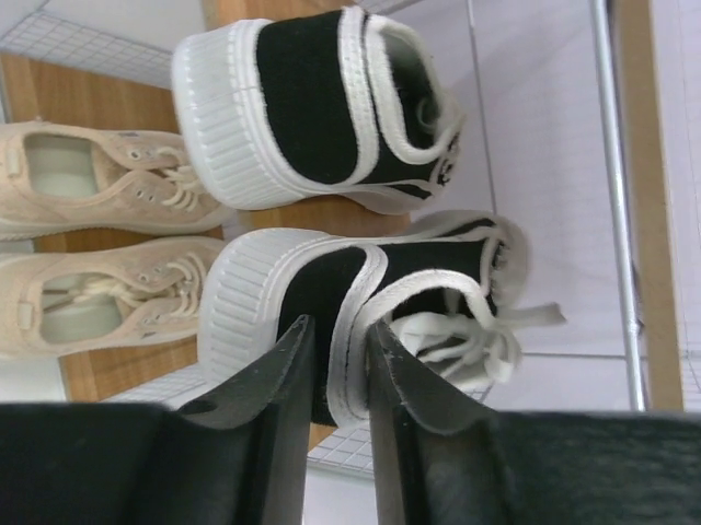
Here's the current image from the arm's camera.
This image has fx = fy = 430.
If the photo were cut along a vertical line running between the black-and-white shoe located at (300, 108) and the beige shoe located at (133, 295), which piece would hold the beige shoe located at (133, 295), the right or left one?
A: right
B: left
B
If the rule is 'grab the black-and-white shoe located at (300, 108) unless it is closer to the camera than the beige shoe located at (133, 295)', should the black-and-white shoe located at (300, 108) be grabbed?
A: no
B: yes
A
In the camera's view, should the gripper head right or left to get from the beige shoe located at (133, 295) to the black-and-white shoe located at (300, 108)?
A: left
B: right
B
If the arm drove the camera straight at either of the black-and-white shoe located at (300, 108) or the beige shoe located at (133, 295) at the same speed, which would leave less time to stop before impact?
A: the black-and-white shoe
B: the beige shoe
A
